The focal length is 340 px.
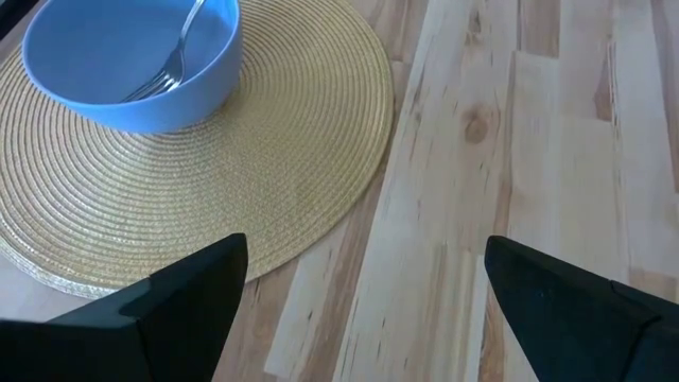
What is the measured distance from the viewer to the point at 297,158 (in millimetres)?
286

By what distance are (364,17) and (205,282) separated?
0.355 meters

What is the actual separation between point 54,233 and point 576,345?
0.325 m

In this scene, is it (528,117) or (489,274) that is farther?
(528,117)

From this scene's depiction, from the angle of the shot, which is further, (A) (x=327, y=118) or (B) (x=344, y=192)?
(A) (x=327, y=118)

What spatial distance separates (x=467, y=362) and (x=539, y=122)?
21.4cm

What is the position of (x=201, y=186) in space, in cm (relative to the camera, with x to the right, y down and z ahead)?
(-11.3, -0.7, 27.5)

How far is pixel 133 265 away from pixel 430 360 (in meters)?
0.218

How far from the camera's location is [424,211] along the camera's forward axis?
26.7cm

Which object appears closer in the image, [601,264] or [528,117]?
[601,264]

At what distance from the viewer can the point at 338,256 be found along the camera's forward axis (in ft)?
0.827

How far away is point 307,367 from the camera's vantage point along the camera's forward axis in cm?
22.1

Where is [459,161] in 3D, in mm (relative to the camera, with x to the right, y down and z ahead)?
(98, -28, 286)

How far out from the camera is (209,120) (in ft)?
0.989

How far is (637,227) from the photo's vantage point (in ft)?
0.862

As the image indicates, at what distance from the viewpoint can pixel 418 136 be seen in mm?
297

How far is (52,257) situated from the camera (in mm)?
250
